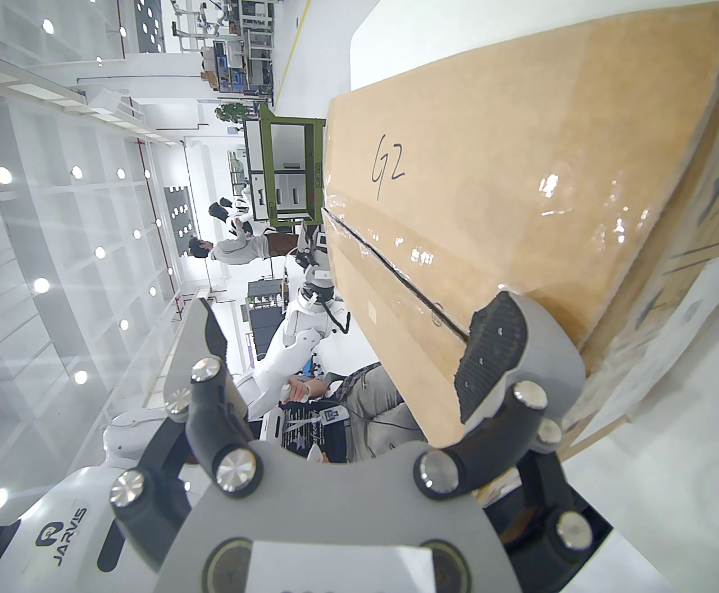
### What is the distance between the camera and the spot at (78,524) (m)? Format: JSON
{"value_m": 0.292}

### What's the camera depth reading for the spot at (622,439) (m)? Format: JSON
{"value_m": 0.202}

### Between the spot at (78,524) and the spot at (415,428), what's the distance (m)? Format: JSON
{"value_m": 0.799}

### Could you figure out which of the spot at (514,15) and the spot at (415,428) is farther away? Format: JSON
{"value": "spot at (415,428)"}

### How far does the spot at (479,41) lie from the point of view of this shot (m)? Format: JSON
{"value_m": 0.274}

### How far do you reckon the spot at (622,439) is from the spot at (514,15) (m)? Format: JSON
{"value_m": 0.399}

